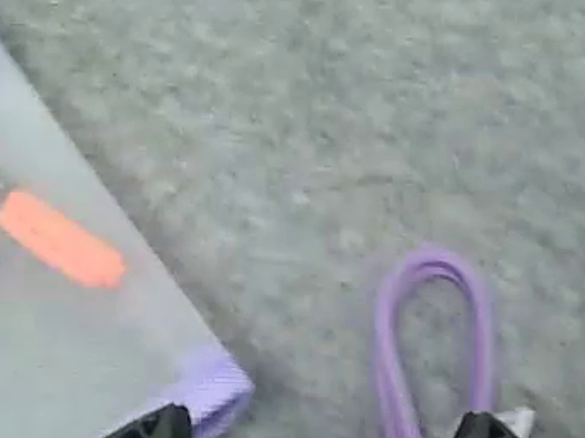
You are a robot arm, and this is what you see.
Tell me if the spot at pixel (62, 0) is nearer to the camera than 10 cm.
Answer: Nope.
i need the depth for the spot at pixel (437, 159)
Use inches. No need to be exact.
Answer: 11 in from the camera.
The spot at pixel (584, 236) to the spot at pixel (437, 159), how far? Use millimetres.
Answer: My estimate is 57 mm.
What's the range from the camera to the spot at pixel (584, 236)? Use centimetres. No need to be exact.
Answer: It's 28 cm away.
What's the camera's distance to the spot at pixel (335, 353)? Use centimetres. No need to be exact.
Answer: The camera is 24 cm from the spot at pixel (335, 353).
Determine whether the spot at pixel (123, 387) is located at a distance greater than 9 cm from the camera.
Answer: Yep.
